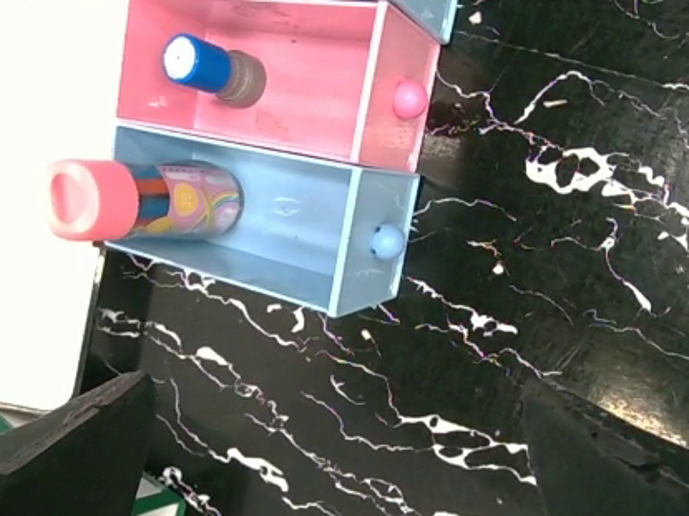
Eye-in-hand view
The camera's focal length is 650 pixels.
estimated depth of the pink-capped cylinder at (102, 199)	31.8 centimeters
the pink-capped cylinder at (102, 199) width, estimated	3.8 centimeters
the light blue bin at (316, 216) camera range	39.9 centimeters
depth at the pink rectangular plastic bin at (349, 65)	37.9 centimeters
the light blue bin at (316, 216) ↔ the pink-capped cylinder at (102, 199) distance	13.0 centimeters
